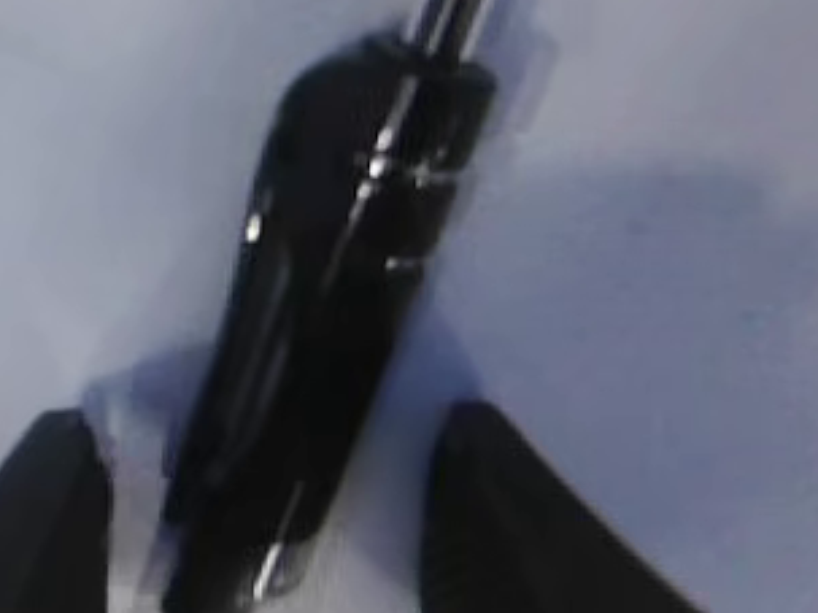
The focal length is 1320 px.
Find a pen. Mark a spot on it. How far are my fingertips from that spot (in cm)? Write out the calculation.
Where the fingertips would meet: at (254, 444), depth ≈ 12.1 cm
Pen: at (373, 136), depth ≈ 9.9 cm
Ahead = object depth − fingertip depth = 9.9 − 12.1 = -2.2 cm
Right of the fingertips ≈ 0.9 cm
Down from the fingertips ≈ -2.8 cm
Total distance = √(ahead² + right² + down²) = √((-2.2)² + 0.9² + (-2.8)²) = 3.7 cm
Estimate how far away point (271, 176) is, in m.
0.104
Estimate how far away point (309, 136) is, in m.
0.101
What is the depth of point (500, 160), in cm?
10.8
